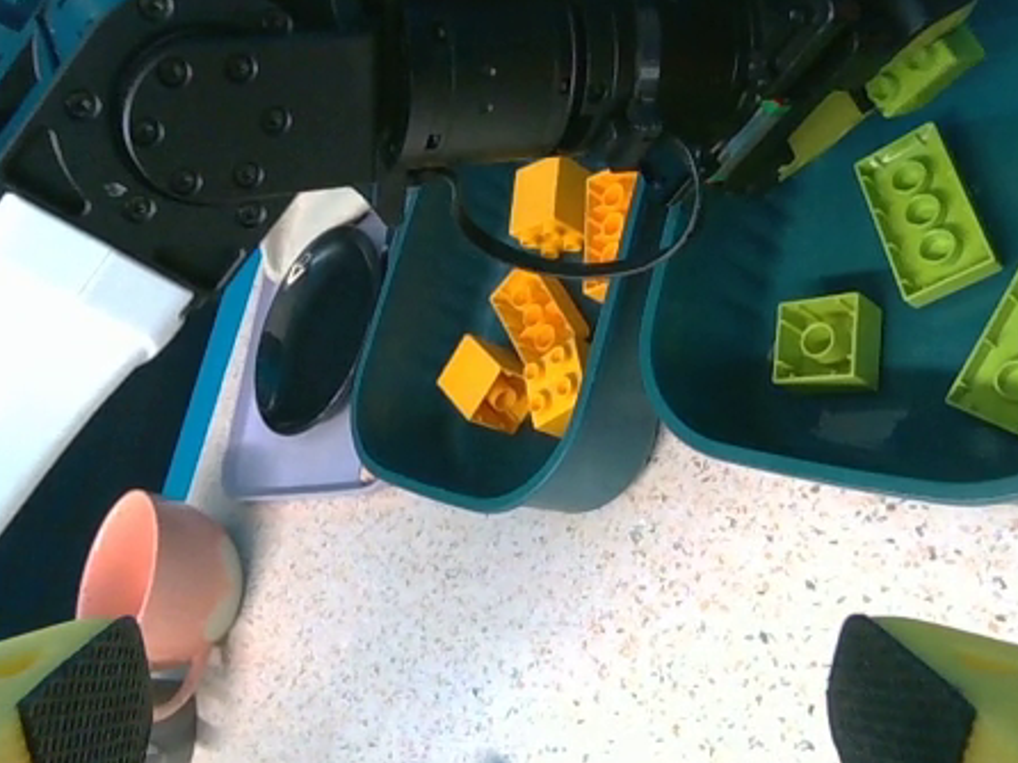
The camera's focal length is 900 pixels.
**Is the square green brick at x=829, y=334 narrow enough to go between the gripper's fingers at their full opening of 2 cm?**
No.

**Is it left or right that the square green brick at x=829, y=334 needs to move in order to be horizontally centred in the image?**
left

